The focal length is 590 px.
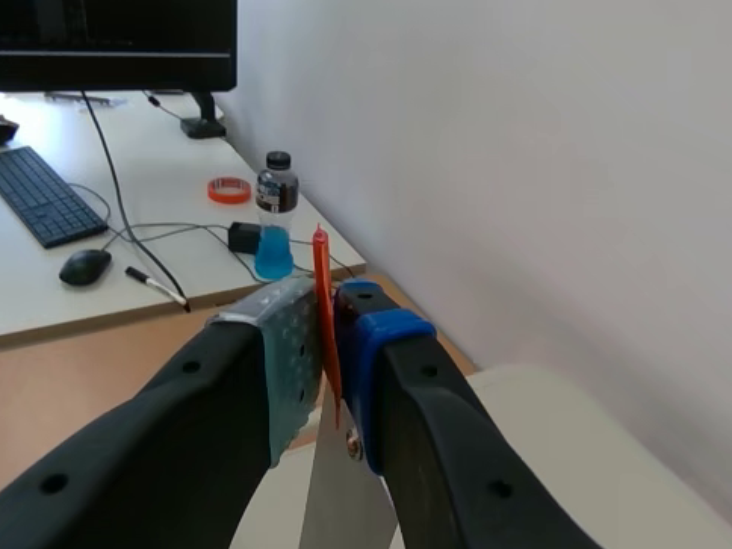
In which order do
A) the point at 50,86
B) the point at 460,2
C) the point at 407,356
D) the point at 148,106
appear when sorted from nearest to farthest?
the point at 407,356, the point at 460,2, the point at 50,86, the point at 148,106

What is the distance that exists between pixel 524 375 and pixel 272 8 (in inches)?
41.25

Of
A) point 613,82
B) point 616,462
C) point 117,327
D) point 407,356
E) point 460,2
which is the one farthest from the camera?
point 117,327

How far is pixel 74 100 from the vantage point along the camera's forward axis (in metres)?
1.624

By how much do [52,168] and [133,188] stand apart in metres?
0.172

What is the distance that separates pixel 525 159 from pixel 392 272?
1.316 feet

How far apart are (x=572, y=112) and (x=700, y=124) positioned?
15.8 centimetres

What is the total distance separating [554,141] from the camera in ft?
2.379

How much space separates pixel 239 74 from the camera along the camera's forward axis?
1.540 metres

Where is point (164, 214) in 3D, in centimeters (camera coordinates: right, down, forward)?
(-40.0, -12.0, 118.9)

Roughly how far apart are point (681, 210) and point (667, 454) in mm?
285

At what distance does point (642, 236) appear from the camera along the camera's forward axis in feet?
2.116

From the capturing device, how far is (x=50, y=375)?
82.2cm

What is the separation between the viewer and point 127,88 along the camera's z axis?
1249 millimetres

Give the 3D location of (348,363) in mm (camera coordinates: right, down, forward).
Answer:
(-3, 17, 113)

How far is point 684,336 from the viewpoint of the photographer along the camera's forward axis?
62.4 cm

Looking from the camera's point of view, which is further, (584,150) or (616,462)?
(584,150)

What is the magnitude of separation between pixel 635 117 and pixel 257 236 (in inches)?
26.60

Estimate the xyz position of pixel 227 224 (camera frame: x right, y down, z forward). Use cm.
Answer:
(-27.3, -9.8, 118.6)

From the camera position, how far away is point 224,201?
1.265 m

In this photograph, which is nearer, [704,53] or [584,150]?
[704,53]

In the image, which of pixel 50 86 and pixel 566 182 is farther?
pixel 50 86

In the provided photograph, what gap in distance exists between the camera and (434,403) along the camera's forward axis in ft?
0.266
